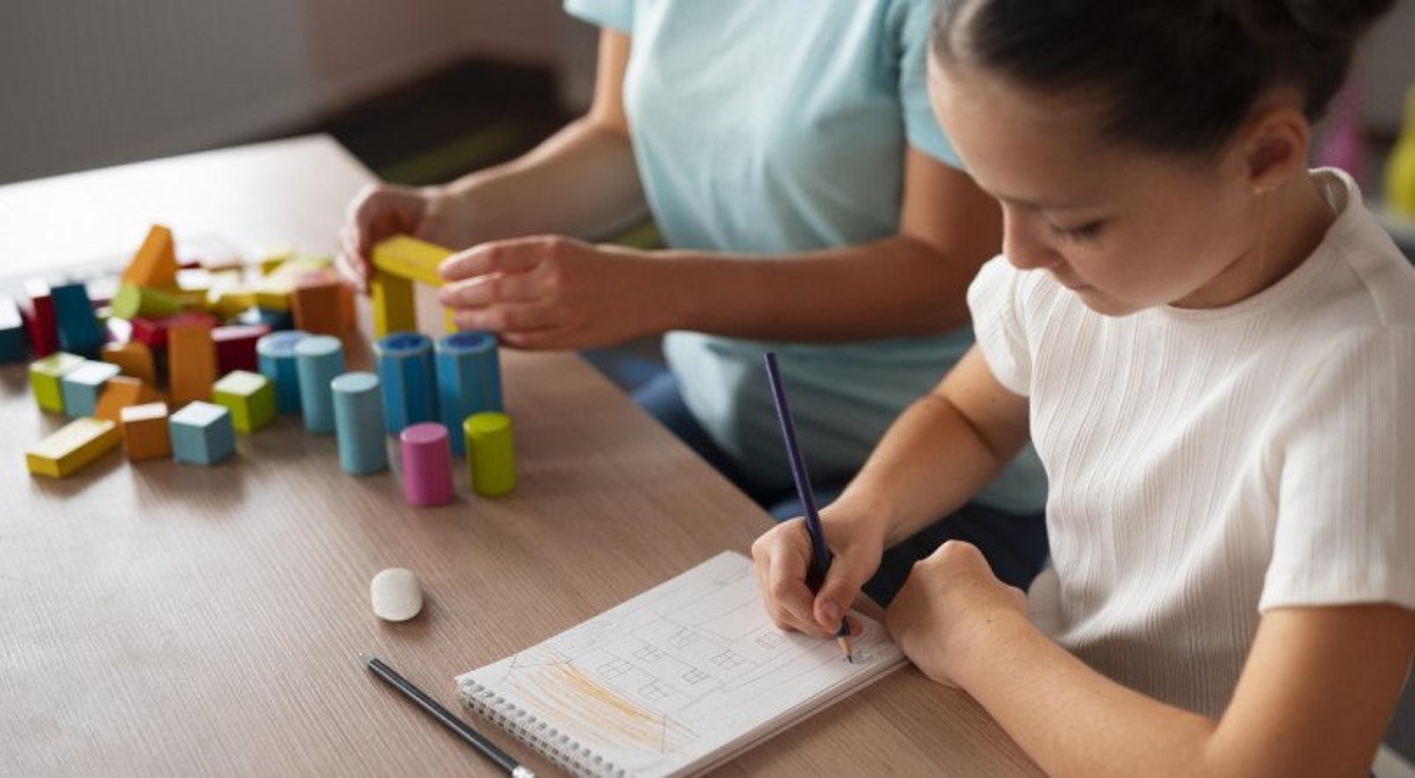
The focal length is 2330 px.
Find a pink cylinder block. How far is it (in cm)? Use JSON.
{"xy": [425, 464], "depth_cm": 129.7}
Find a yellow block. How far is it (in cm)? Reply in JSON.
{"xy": [72, 446], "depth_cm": 134.4}
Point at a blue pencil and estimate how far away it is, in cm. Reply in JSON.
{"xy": [804, 496], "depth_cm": 117.8}
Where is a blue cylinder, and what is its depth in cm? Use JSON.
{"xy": [467, 380], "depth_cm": 137.3}
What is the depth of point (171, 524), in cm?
129.5
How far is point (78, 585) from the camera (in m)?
1.24
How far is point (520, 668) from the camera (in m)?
1.16
